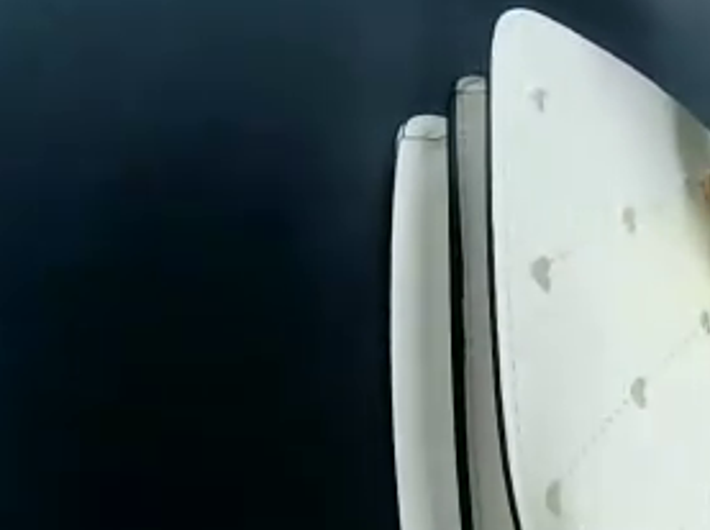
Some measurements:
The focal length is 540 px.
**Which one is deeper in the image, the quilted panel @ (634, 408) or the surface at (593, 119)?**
surface at (593, 119)

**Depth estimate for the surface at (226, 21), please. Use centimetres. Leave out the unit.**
19.3

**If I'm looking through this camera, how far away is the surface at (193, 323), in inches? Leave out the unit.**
5.7

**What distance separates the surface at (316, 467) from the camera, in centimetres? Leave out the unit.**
13.6

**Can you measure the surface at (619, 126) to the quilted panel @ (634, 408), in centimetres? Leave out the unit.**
8.2

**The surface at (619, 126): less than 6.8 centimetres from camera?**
No

